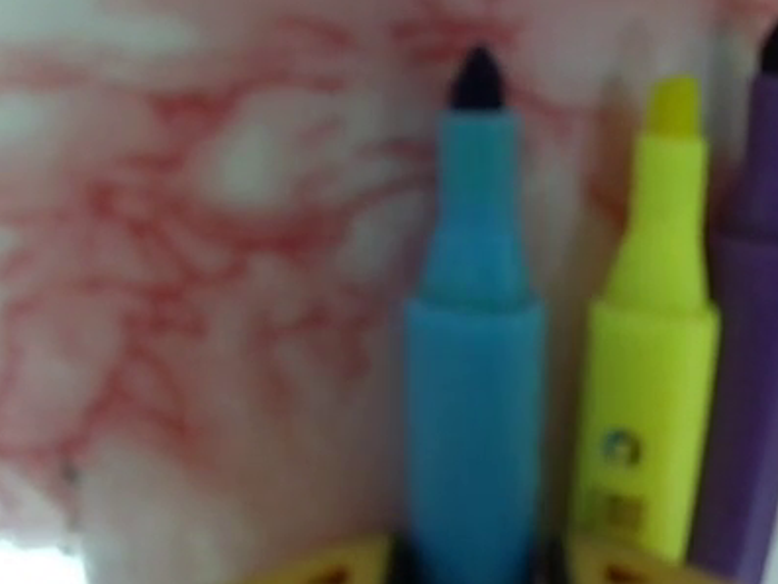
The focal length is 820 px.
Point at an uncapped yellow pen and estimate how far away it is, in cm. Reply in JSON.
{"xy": [655, 332], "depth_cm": 8.6}
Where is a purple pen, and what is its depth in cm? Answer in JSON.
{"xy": [761, 332], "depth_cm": 9.1}
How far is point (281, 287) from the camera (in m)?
0.086
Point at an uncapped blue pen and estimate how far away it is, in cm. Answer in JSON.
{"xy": [471, 332], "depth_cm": 8.0}
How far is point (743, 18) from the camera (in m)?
0.099
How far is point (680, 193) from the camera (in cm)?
8.7
